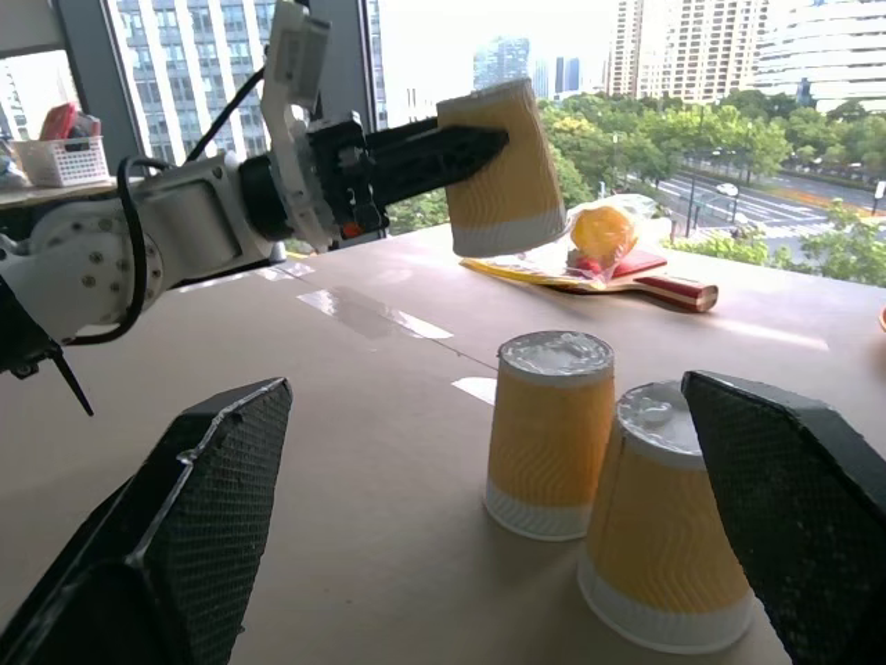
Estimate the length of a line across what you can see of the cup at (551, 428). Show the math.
Real size ≈ 10.4 cm
Endpoints: (541, 539), (561, 331)
Size in pixels = √((561 − 541)² + (539 − 331)²) = 209 px
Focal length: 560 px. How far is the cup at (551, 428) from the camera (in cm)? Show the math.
Distance = focal length × real size ÷ size in pixels = 560 × 10.4 ÷ 209 = 27.9 cm
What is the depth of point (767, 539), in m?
0.076
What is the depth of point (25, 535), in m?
0.296
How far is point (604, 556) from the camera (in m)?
0.229
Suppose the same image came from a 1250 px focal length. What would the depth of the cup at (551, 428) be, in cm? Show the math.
Distance = focal length × real size ÷ size in pixels = 1250 × 10.4 ÷ 209 = 62.2 cm
